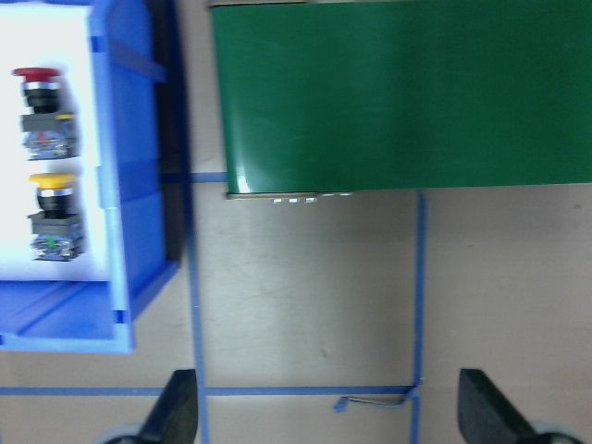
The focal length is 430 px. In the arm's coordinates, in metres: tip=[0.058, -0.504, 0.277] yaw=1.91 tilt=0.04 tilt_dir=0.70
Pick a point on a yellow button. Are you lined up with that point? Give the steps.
Yellow button: pixel (48, 180)
Spot straight below the gripper: (308, 236)
Gap right in the image ≈ -0.230 m
Gap up in the image ≈ 0.067 m
Image right, in the arm's axes = (cos(yaw), sin(yaw)) = (cos(1.91), sin(1.91)) = (-0.333, 0.943)
Image up, in the arm's axes = (-sin(yaw), cos(yaw)) = (-0.943, -0.333)
Move = gap right * image right + gap up * image up = -0.230 * (-0.333, 0.943) + 0.067 * (-0.943, -0.333) = (0.013, -0.239) m
Goal = tip + move = (0.058, -0.504) + (0.013, -0.239) = (0.071, -0.743) m
Distance to move = sqrt(0.013^2 + (-0.239)^2) = 0.239 m
Lined up (within 0.02 m)? 0.239 >= 0.02, so no
